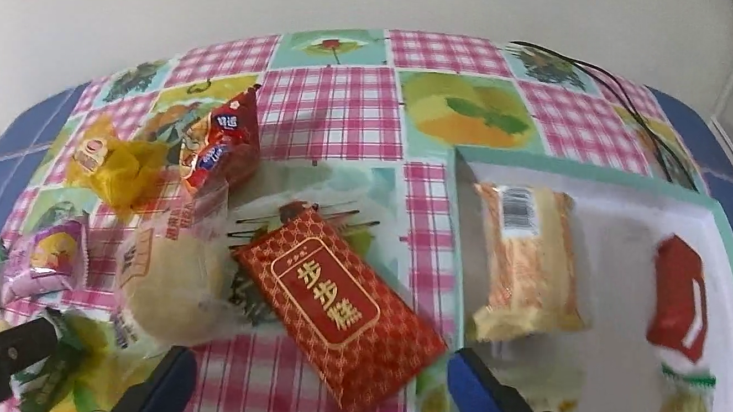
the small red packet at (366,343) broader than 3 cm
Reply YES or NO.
YES

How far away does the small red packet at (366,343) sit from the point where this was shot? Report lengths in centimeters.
approximately 15.9 cm

